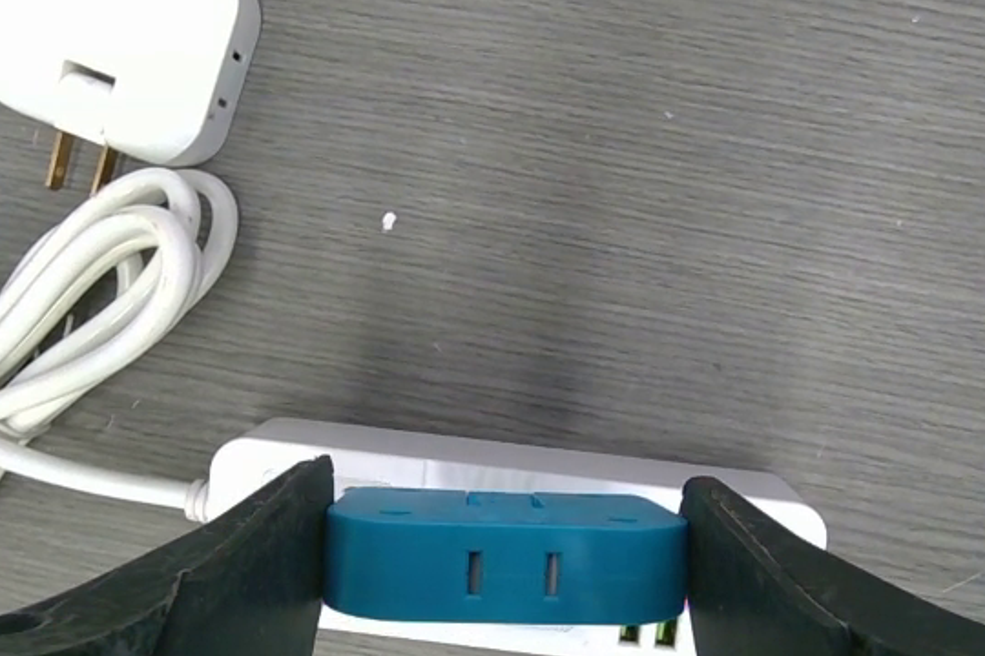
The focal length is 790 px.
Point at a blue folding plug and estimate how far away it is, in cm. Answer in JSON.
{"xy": [442, 556], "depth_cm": 12.1}
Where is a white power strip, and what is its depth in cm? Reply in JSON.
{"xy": [382, 456], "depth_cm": 20.1}
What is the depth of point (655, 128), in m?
0.21
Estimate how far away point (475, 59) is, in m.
0.21
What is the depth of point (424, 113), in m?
0.22
